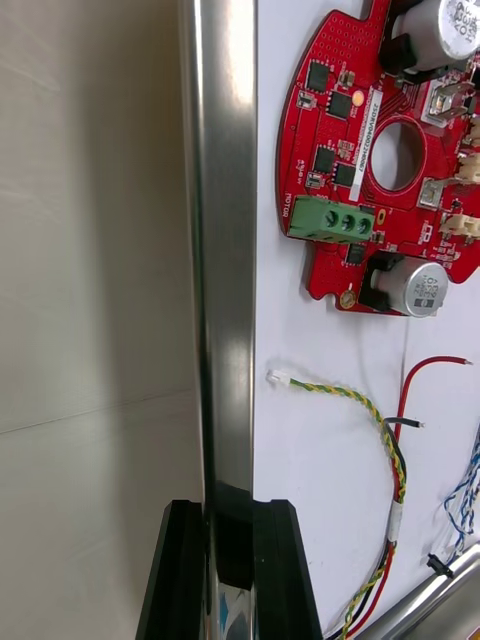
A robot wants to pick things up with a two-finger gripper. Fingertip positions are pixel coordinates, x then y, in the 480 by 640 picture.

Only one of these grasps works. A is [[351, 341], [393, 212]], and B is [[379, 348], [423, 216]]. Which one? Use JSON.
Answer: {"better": "B", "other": "slips"}

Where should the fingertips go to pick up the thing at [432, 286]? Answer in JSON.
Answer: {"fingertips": [[376, 337], [422, 230]]}

